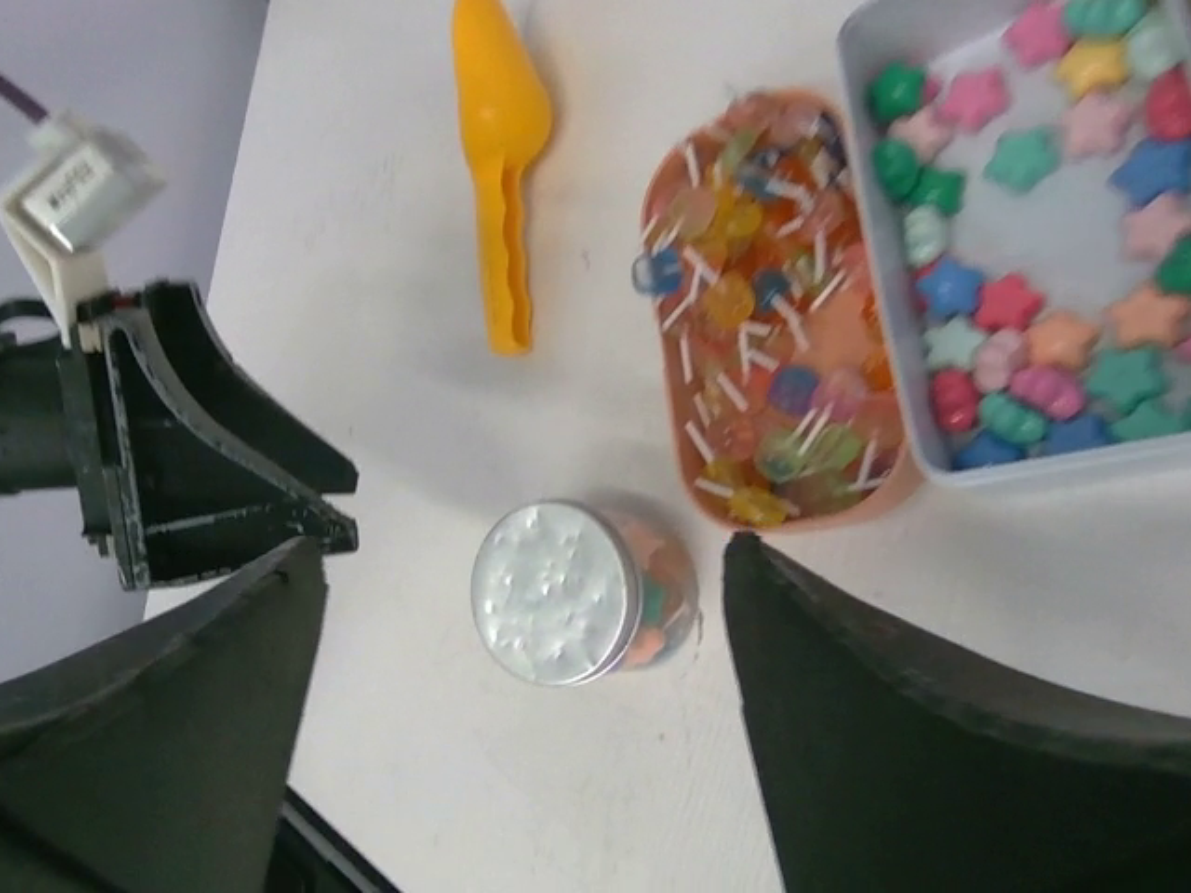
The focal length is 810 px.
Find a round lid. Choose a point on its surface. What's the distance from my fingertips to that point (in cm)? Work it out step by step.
Where the fingertips would meet: pixel (523, 550), depth ≈ 14.9 cm
Round lid: pixel (553, 566), depth ≈ 36.9 cm
Forward = object depth - fingertip depth = 36.9 - 14.9 = 22.0 cm
Right of the fingertips ≈ 1.2 cm
Down from the fingertips ≈ 3.4 cm
Total distance = √(forward² + right² + down²) = √(22.0² + 1.2² + 3.4²) = 22.3 cm
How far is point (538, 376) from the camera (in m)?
0.481
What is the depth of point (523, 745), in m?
0.457
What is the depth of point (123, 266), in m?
0.787
